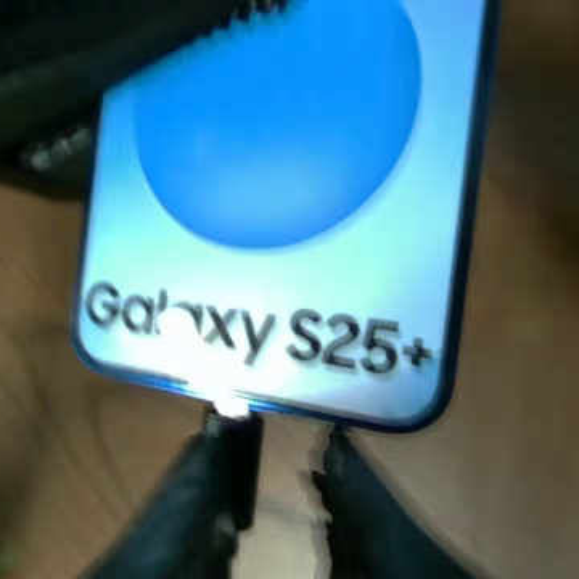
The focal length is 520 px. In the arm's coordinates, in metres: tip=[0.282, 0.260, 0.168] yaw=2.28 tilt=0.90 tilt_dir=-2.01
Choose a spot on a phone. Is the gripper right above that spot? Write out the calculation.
Phone: at (277, 227)
Going straight down, the gripper lands at: (251, 479)
Error right in the image ≈ 0.014 m
Error up in the image ≈ 0.039 m
Image right, in the arm's axes = (cos(yaw), sin(yaw)) = (cos(2.28), sin(2.28)) = (-0.651, 0.759)
Image up, in the arm's axes = (-sin(yaw), cos(yaw)) = (-0.759, -0.651)
Move = error right × image right + error up × image up = 0.014 × (-0.651, 0.759) + 0.039 × (-0.759, -0.651) = (-0.039, -0.015) m
New position = tip + move = (0.282, 0.260) + (-0.039, -0.015) = (0.243, 0.245) m
Length of the move = √((-0.039)² + (-0.015)²) = 0.042 m
Lined up (within 0.02 m)? 0.042 ≥ 0.02, so no
